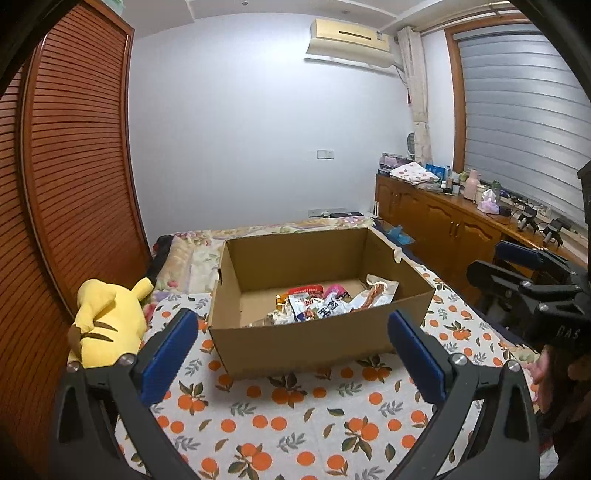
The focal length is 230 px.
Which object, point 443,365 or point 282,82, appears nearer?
point 443,365

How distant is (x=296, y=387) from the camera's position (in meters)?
0.28

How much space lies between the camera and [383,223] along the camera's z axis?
7.291ft

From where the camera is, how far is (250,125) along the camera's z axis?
183.2 centimetres

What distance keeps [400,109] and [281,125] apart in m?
1.37

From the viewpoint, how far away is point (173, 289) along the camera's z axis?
0.80 meters

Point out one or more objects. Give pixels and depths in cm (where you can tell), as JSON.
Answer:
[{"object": "white air cooler", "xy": [349, 44]}, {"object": "long wood cabinet", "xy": [443, 229], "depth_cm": 142.9}, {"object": "yellow plush", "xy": [107, 321], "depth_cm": 43.7}, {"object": "snacks", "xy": [332, 301], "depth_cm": 38.4}, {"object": "brown box", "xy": [314, 343], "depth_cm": 26.8}, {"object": "big bed", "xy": [296, 425], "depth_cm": 22.5}]

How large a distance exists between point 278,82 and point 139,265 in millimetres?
1869

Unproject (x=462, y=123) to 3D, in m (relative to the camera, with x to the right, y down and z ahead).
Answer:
(1.483, -1.074, 1.360)

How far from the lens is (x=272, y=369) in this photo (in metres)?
0.28

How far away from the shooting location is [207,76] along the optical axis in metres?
1.52

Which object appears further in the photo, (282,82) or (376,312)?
(282,82)

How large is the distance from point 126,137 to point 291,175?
154.2 cm

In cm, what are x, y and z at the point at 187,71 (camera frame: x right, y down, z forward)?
(-97.4, -158.6, 144.6)

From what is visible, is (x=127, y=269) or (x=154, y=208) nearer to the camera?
(x=127, y=269)

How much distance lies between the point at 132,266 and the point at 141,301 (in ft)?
1.37

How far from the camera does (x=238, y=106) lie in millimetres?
1723

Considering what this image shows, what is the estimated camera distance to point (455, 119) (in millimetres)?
1390
